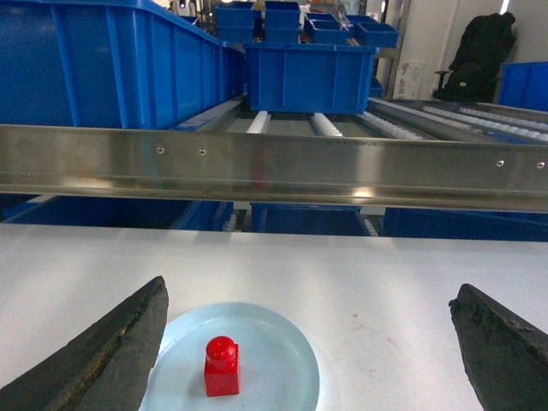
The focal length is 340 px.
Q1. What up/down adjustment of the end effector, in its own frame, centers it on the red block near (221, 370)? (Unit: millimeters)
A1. down 207 millimeters

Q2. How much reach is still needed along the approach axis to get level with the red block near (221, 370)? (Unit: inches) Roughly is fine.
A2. 5 inches

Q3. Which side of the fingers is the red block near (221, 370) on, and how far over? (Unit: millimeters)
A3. left 65 millimeters

